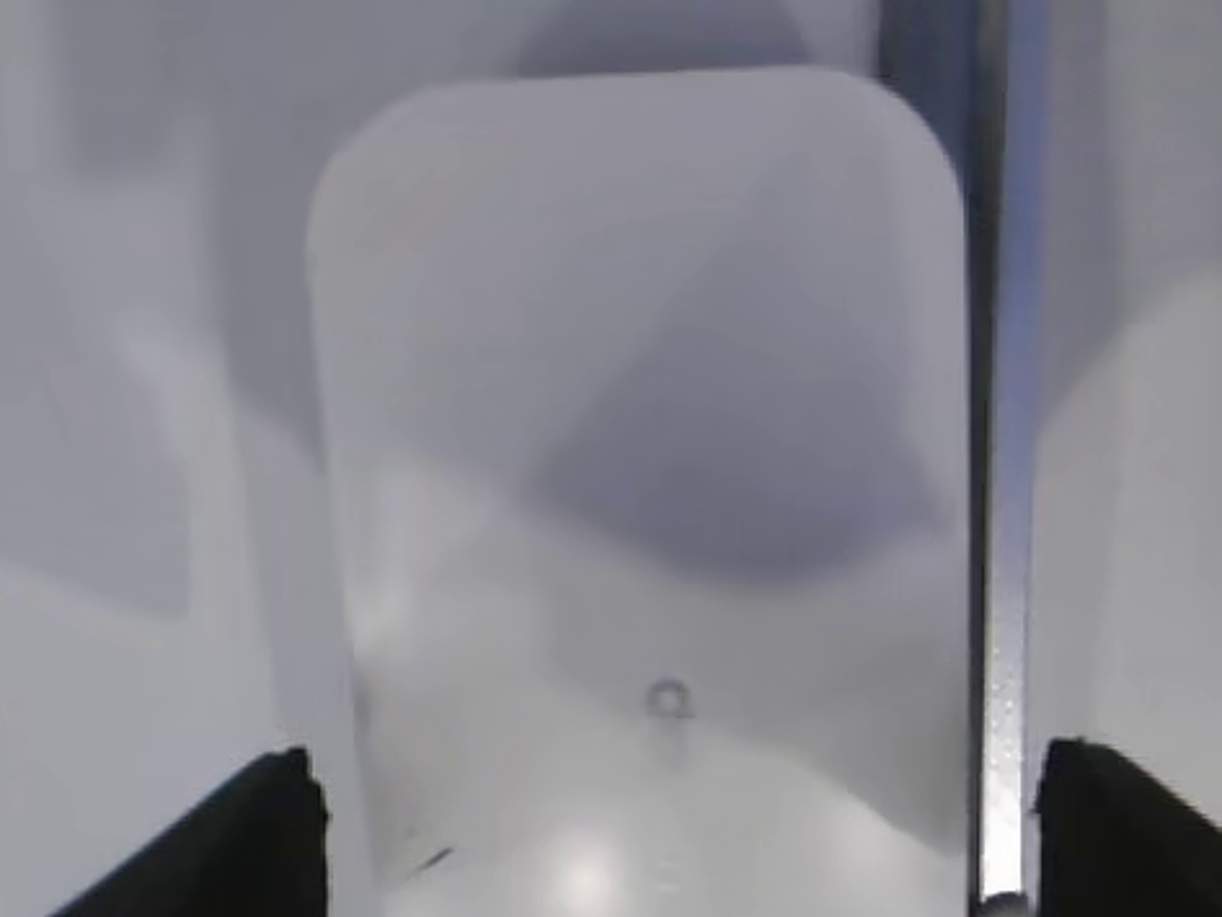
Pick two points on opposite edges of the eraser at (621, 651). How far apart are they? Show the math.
Physical size ≈ 6.2 cm
Opposite edges: (356, 657), (965, 644)
Apparent size = √((965 - 356)² + (657 - 644)²) = 609 px
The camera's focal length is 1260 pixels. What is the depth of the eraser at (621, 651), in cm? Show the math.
Depth = focal length × physical size / apparent size = 1260 × 6.2 / 609 = 12.8 cm
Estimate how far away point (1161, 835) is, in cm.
9.8
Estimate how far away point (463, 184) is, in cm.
11.8
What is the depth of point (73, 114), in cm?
14.8
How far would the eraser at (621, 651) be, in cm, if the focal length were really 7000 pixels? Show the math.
Depth = focal length × physical size / apparent size = 7000 × 6.2 / 609 = 71.3 cm
